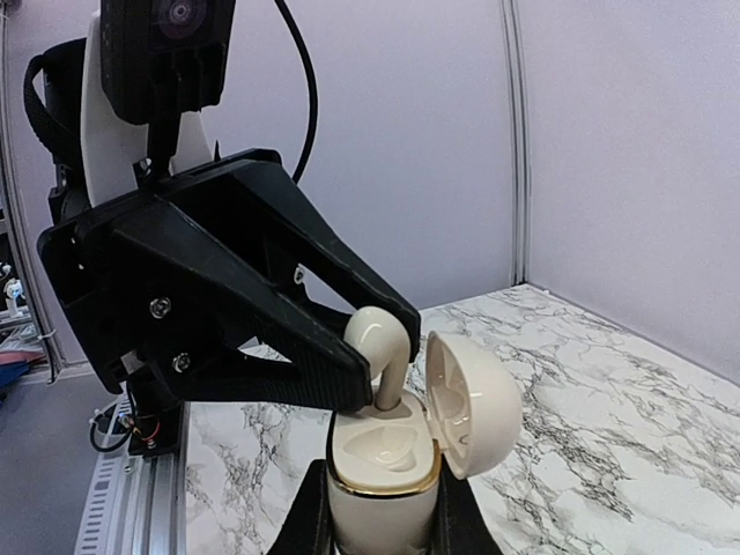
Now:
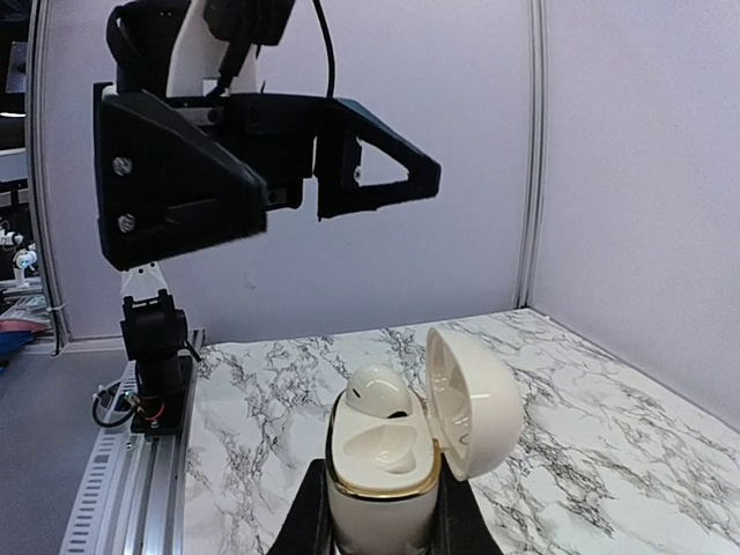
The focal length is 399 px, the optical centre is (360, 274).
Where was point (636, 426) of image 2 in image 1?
[648, 398]
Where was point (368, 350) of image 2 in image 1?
hidden
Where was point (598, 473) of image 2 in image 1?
[612, 453]
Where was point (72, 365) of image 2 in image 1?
[67, 392]
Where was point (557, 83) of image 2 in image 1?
[533, 51]
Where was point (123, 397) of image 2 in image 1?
[118, 419]
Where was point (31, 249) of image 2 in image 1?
[20, 277]
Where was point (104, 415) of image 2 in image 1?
[102, 440]
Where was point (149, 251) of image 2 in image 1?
moved
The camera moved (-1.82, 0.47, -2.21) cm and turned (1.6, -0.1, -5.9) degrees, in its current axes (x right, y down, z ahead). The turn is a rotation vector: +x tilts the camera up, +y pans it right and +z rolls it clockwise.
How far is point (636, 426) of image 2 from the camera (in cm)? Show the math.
In image 1: (648, 398)
Lens distortion: too large to triangulate
Estimated depth: about 42.9 cm
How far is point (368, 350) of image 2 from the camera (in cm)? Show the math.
In image 1: hidden, so can't triangulate
Estimated depth: about 67.0 cm
